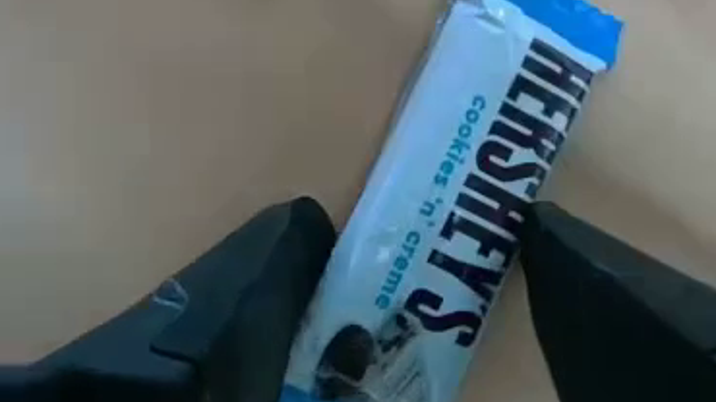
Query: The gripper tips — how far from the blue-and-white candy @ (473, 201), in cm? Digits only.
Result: 1.7
